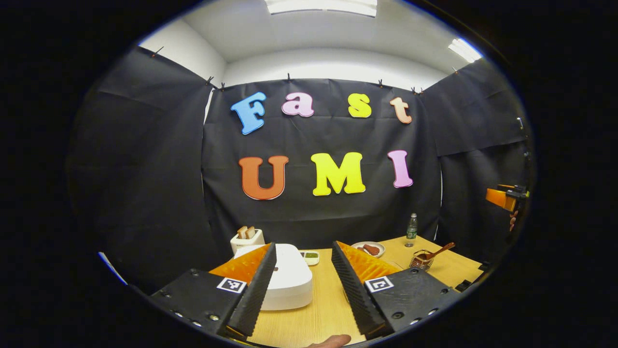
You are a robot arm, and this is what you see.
> Estimate depth: the point at pixel <290, 275>.
Approximately 32.1 cm
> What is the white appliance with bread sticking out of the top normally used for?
Toasting slices of bread.
> How much distance separates the camera from the point at <294, 211>?
Approximately 87.4 cm
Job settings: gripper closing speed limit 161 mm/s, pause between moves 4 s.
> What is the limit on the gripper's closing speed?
161 mm/s
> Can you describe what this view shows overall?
A two-jawed gripper points toward a light wooden table holding several items, including a bottle and a rounded white object. Behind the table, dark cloth covers the walls and carries large colourful letters. The wide-angle view is surrounded by a black border.
> What distance separates the point at <400, 164> from the point at pixel <290, 275>?
Approximately 92.9 cm
> Where along the depth axis is the point at <292, 140>, counting from the camera?
Approximately 91.1 cm
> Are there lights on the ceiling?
Yes, there are.
